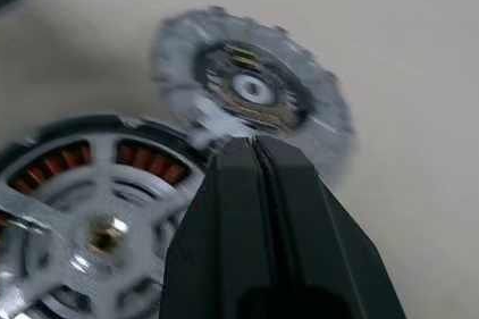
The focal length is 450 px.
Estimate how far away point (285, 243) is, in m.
0.064
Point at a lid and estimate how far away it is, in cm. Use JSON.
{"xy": [232, 74], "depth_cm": 18.7}
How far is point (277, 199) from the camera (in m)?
0.071
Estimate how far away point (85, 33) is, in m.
0.218
